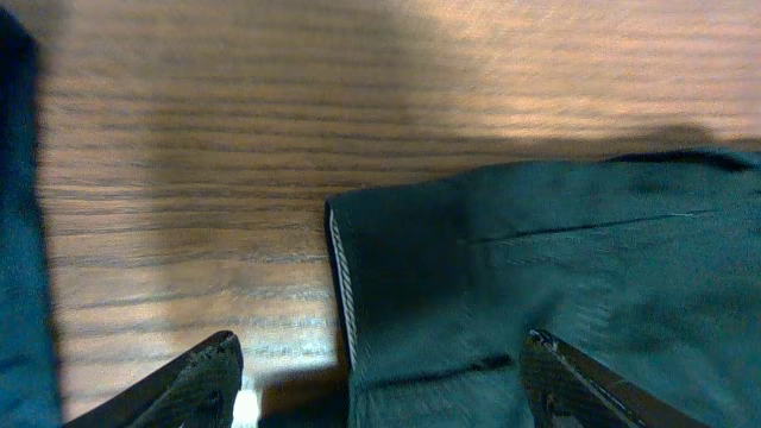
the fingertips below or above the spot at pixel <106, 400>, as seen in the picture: above
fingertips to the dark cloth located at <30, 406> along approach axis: 6mm
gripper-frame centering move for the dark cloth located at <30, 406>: left: 103mm / down: 28mm
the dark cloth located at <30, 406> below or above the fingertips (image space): below
